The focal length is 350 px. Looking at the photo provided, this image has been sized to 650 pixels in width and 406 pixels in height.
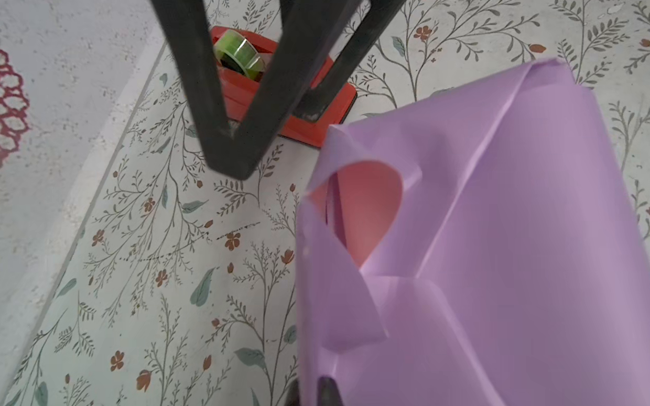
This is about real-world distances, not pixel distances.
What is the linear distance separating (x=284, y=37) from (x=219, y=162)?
4.1 centimetres

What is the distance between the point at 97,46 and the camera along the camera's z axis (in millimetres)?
467

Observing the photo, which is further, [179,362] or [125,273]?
[125,273]

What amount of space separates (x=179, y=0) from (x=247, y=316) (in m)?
0.227

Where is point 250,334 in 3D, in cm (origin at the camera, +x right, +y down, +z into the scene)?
(-5.6, 9.1, 26.4)

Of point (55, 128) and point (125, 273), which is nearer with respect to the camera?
point (125, 273)

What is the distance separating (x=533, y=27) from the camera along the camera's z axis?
10.70 inches

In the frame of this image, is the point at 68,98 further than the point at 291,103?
Yes

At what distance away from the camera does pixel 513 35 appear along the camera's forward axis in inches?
10.87

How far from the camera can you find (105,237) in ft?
1.273

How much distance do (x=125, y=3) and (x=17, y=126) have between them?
0.733 feet

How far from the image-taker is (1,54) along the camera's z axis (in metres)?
0.380

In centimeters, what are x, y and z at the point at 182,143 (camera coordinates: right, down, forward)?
(-16.2, -6.4, 39.8)

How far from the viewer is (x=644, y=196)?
197mm

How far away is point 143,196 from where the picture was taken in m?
0.388

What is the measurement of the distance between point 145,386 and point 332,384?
266 millimetres

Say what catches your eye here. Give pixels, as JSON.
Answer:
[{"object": "red tape dispenser", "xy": [343, 98]}, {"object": "green tape roll", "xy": [237, 54]}]

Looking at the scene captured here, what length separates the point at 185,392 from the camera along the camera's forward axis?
26.8cm
